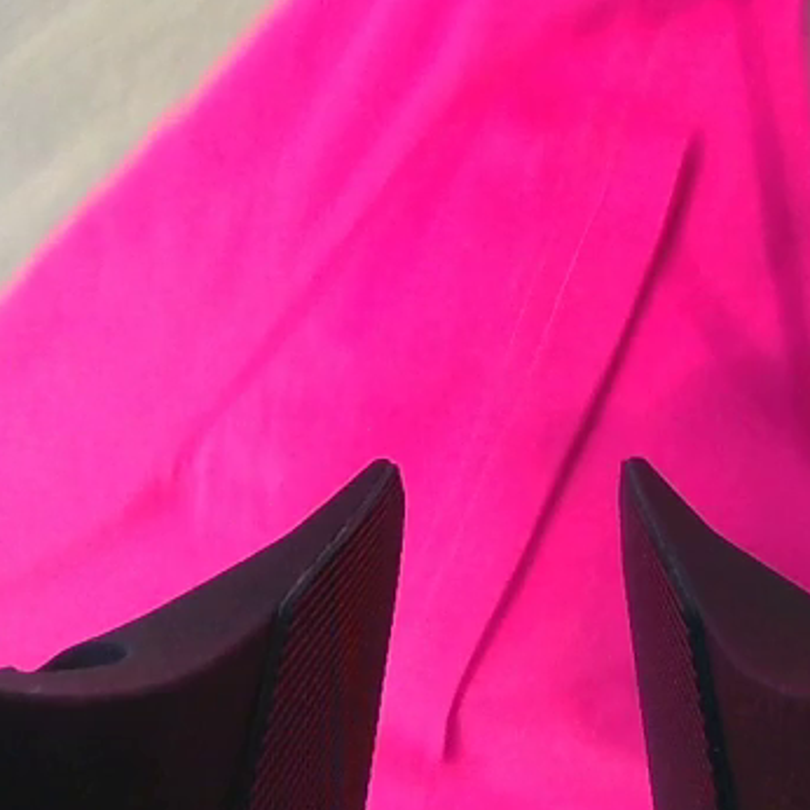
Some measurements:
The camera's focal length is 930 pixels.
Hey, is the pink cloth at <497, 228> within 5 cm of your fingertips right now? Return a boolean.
False

